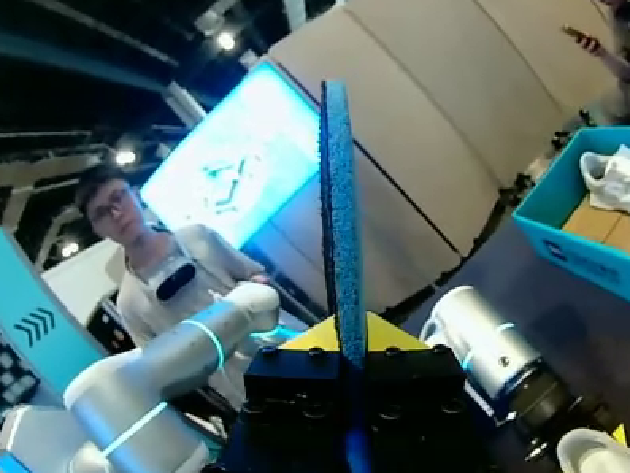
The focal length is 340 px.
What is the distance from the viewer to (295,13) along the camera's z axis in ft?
17.033

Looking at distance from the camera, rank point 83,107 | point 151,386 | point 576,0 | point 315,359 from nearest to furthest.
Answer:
point 315,359
point 151,386
point 576,0
point 83,107

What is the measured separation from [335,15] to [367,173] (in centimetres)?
106.8

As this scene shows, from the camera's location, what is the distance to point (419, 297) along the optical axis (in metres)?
2.199

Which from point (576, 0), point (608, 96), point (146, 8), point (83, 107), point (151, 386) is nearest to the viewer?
point (151, 386)

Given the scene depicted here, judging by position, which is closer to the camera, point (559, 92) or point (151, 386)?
point (151, 386)

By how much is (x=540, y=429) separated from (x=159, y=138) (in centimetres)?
637.5

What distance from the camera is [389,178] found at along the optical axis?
1905 mm

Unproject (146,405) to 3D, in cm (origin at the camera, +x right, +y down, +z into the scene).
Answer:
(-21.3, 21.5, 34.1)

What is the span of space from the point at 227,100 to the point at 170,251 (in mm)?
1004

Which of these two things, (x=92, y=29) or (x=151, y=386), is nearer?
(x=151, y=386)

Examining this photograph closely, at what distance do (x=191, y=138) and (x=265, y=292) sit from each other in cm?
129.4

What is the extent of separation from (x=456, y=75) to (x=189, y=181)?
1828 millimetres

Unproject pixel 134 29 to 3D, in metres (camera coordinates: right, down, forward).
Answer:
(-2.931, -3.007, 3.871)

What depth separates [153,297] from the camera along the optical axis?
91.3 cm

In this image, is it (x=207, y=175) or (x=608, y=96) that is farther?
(x=207, y=175)

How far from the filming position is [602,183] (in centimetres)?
48.3

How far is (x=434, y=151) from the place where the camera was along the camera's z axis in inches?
78.25

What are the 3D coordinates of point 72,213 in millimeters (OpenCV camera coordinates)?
(-5000, -263, 5521)

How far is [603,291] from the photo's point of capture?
43.6 cm

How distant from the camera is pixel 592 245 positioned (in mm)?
384

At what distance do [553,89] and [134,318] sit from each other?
2869 millimetres

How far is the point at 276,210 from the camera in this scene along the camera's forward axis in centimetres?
180.3
